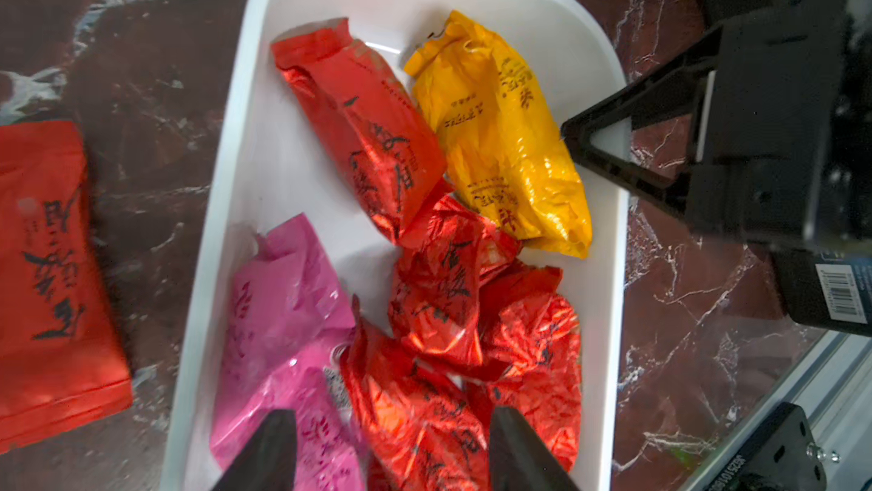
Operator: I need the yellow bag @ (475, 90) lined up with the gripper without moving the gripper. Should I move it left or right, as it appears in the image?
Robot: left
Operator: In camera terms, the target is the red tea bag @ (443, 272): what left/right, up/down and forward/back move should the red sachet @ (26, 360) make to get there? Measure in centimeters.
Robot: right 15.1 cm, up 2.4 cm, forward 2.9 cm
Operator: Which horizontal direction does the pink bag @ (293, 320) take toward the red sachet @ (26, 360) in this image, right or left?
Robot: left
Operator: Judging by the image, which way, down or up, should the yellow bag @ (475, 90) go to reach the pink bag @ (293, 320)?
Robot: down
